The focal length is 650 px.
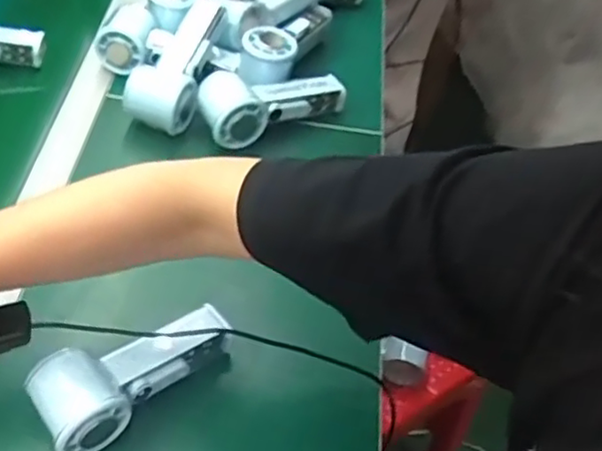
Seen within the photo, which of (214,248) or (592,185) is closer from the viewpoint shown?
(592,185)

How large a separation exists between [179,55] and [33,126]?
21.5cm

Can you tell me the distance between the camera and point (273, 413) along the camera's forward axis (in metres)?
0.516

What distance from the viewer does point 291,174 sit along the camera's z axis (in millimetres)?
368

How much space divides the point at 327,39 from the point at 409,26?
58.1cm

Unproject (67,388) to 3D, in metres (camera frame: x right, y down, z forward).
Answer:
(-0.157, 0.110, 0.413)

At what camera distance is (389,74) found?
1271 mm

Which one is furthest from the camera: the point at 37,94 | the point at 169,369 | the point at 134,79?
the point at 37,94

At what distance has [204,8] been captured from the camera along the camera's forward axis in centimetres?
73.9

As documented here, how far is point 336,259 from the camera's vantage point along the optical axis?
0.338 metres

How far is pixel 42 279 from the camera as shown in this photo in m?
0.391

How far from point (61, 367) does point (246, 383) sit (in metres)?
0.151

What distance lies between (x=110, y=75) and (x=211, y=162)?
15.63 inches

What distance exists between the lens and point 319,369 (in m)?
0.515

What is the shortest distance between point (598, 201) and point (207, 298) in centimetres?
32.3

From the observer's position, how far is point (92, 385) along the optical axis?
421 millimetres

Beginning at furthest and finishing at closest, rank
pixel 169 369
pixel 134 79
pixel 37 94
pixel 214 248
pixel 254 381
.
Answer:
pixel 37 94
pixel 134 79
pixel 254 381
pixel 169 369
pixel 214 248

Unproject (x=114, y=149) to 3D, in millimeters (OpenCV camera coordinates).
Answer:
(-196, -80, 668)

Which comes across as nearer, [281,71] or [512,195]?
[512,195]

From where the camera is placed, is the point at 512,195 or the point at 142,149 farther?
the point at 142,149

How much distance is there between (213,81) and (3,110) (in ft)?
0.969

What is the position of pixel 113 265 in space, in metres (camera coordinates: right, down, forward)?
(-0.120, 0.025, 0.402)

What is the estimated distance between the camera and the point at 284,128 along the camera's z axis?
689 mm
